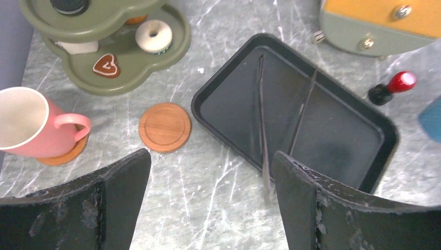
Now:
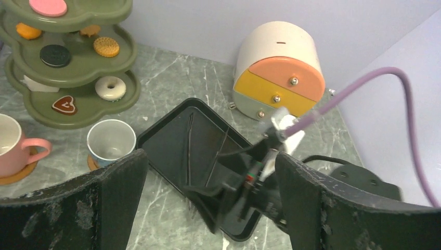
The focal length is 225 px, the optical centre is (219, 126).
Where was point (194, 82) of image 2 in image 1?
[261, 11]
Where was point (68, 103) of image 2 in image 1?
[109, 64]
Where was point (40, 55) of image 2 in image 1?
[52, 2]
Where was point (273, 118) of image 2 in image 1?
moved
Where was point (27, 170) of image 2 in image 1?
[79, 147]
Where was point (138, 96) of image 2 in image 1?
[188, 41]
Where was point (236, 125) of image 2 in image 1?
[325, 66]
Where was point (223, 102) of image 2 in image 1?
[304, 35]
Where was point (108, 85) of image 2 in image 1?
[150, 33]
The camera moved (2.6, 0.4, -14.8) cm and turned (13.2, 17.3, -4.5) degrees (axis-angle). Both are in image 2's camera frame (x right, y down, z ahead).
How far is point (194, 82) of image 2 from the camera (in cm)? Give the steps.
In image 1: (261, 11)
Lens distortion: small
Without the rotation = (261, 11) rotated by (-13.2, -17.3, 4.5) degrees = (198, 72)
Disparity in y = 72 − 82 = -10 px
Pixels from centre = 72 − 126 = -54 px
Depth = (focal length × move down − pixels from centre × move ahead) / disparity = (225 × 0.4 − (-54) × (-14.8)) / (-10) = (90 − 799.2) / (-10) = -709.2 / (-10) = 70.9 cm
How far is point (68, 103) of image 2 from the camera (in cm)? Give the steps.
In image 1: (109, 64)
Lens distortion: small
Without the rotation = (109, 64) rotated by (-13.2, -17.3, 4.5) degrees = (20, 97)
Disparity in x = 20 − 68 = -48 px
Pixels from centre = 20 − 219 = -199 px
Depth = (focal length × move right − pixels from centre × move ahead) / disparity = (225 × 2.6 − (-199) × (-14.8)) / (-48) = (585 − 2945.2) / (-48) = -2360.2 / (-48) = 49.2 cm
